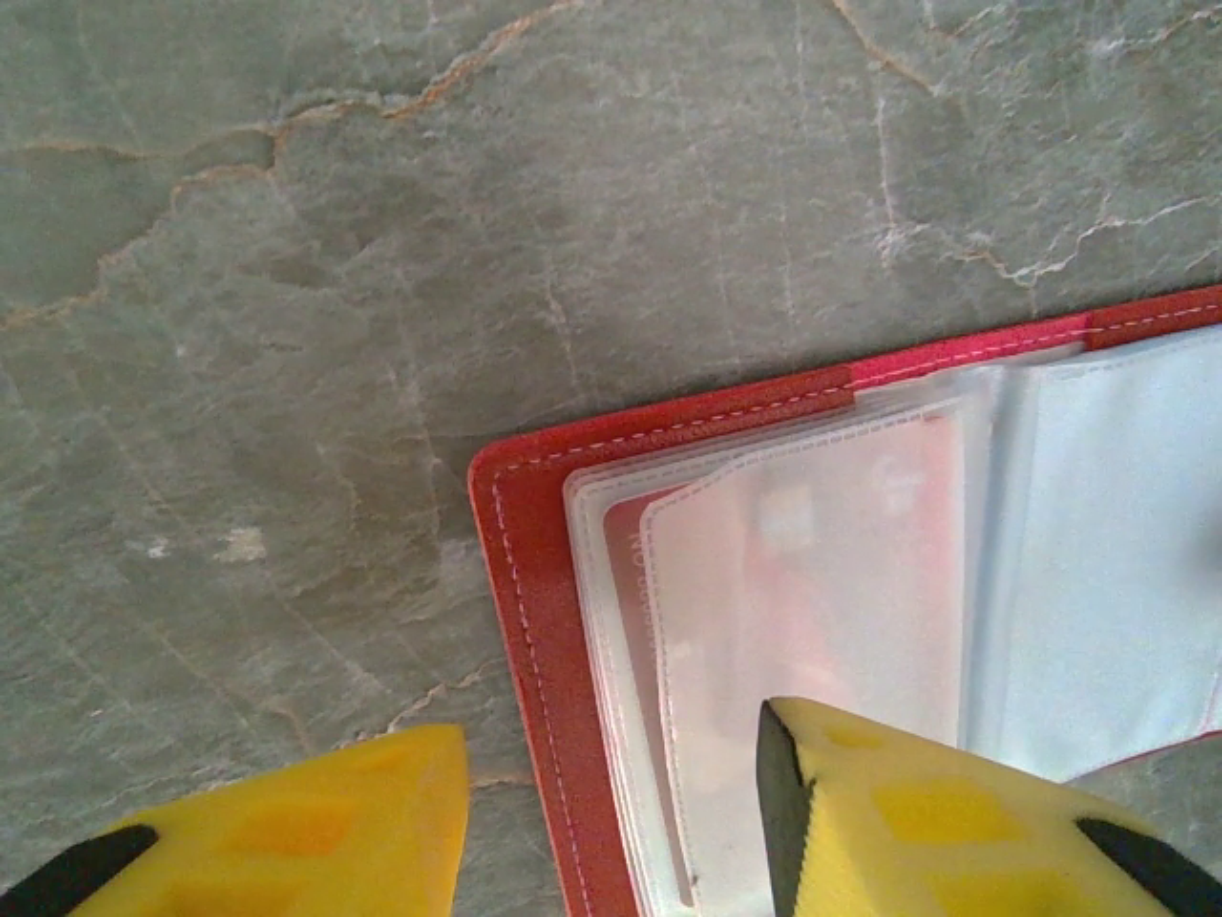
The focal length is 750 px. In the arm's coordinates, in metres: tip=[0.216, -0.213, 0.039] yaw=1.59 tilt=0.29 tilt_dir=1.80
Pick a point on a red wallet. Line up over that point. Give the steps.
Red wallet: at (520, 472)
Going straight down, the gripper lands at: (569, 634)
Gap right in the image ≈ -0.004 m
Gap up in the image ≈ 0.026 m
Image right, in the arm's axes = (cos(yaw), sin(yaw)) = (cos(1.59), sin(1.59)) = (-0.019, 1.000)
Image up, in the arm's axes = (-sin(yaw), cos(yaw)) = (-1.000, -0.019)
Move = gap right × image right + gap up × image up = -0.004 × (-0.019, 1.000) + 0.026 × (-1.000, -0.019) = (-0.026, -0.004) m
Goal = tip + move = (0.216, -0.213) + (-0.026, -0.004) = (0.190, -0.217) m
Distance to move = √((-0.026)² + (-0.004)²) = 0.026 m
Lined up before moving (within 0.02 m)? 0.026 ≥ 0.02, so no
